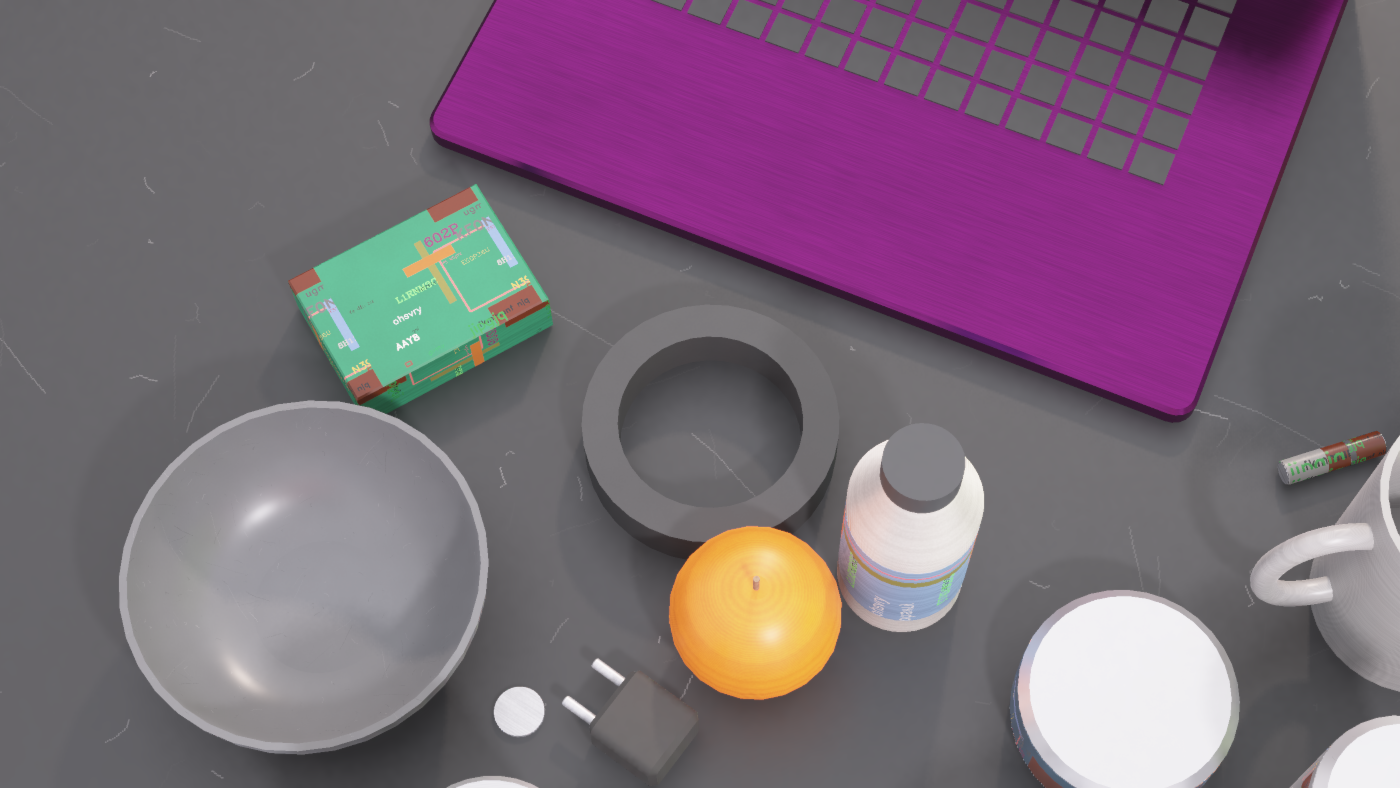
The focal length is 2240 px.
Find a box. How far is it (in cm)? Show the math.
Location: (422, 302)
Endpoints: (325, 353), (517, 251)
Span in pixels = √((517 − 325)² + (353 − 251)²) = 217 px
True span ≈ 9.1 cm
Distance = focal length × true span ÷ span in pixels = 2240 × 9.1 ÷ 217 = 93.9 cm
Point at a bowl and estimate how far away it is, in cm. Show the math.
Location: (304, 577)
Endpoints: (119, 577), (486, 577)
Span in pixels = 486 − 119 = 367 px
True span ≈ 14.2 cm
Distance = focal length × true span ÷ span in pixels = 2240 × 14.2 ÷ 367 = 86.7 cm
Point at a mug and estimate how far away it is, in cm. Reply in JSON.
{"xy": [1350, 577], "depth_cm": 85.3}
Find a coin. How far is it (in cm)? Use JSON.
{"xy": [519, 711], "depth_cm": 89.0}
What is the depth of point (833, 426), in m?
0.91
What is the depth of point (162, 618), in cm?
88.3
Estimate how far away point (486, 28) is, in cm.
100.5
